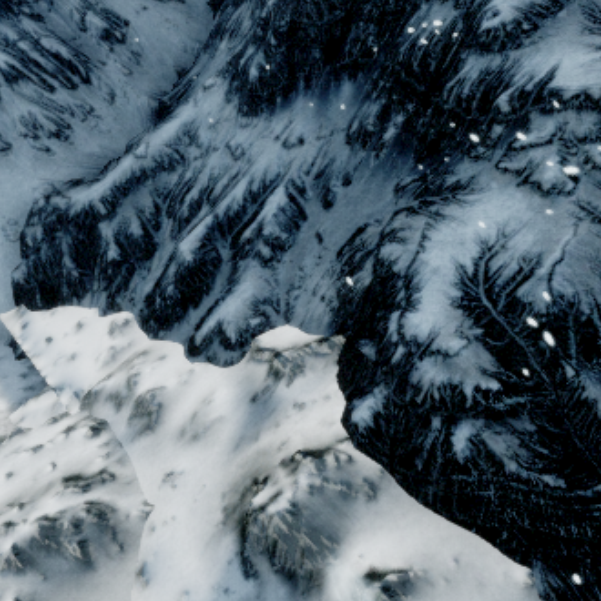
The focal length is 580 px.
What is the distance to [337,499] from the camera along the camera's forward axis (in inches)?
220

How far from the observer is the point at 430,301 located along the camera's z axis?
5.63 metres

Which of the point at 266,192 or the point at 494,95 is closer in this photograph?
the point at 494,95

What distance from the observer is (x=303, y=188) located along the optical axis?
880cm

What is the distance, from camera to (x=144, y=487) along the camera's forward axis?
747cm

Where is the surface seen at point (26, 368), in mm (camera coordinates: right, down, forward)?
(-5091, 1282, 11468)

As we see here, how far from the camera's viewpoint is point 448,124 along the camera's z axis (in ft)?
23.1

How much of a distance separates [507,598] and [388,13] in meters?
7.88

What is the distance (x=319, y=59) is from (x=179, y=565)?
304 inches

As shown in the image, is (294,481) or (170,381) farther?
(170,381)

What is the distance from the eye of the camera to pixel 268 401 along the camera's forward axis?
722 centimetres

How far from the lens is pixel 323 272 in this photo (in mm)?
7917

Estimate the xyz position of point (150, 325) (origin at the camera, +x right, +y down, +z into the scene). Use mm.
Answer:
(-2416, 401, 9824)

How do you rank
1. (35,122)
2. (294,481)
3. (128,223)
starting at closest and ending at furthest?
(294,481) → (128,223) → (35,122)

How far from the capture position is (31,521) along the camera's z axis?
720 centimetres

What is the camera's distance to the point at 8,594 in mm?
6732

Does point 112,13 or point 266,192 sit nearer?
point 266,192

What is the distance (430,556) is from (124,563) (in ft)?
11.9

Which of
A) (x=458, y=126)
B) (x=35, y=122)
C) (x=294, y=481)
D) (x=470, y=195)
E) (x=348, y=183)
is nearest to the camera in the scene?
(x=294, y=481)

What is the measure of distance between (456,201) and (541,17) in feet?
7.90

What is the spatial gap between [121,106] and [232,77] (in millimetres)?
4231

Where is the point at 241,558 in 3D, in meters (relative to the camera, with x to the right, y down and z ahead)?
(-0.57, 2.59, 5.94)

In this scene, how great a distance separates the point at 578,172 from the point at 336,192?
366cm
